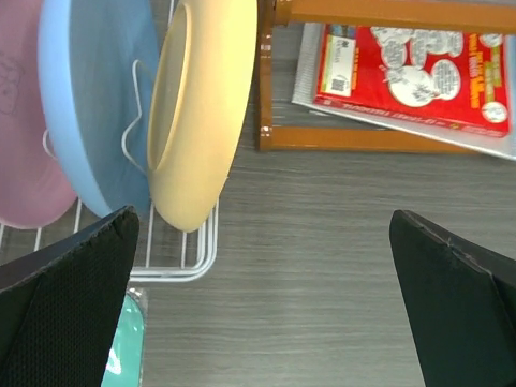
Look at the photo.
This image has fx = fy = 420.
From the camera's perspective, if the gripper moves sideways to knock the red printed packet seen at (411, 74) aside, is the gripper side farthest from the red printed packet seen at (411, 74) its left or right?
left
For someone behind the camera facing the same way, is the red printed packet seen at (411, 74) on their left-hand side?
no
